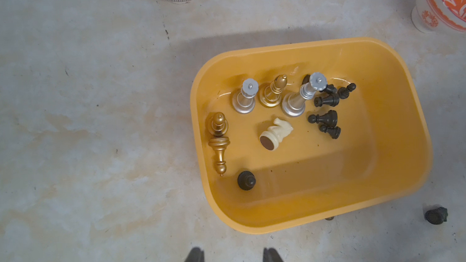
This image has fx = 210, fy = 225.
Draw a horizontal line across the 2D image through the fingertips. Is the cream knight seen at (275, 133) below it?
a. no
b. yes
a. no

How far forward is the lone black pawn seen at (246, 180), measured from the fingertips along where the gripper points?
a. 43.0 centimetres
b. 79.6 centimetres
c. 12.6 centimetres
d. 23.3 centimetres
c. 12.6 centimetres

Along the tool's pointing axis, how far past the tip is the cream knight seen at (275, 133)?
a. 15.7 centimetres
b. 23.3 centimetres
a. 15.7 centimetres

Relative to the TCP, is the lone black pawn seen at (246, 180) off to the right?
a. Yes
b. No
a. Yes

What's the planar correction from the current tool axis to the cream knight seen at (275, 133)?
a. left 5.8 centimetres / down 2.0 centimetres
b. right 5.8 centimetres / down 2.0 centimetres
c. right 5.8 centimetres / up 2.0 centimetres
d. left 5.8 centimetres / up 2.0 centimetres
b. right 5.8 centimetres / down 2.0 centimetres

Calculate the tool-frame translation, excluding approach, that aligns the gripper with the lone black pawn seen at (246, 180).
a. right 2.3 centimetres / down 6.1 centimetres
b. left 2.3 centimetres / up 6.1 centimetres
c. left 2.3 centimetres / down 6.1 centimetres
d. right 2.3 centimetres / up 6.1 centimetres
a. right 2.3 centimetres / down 6.1 centimetres

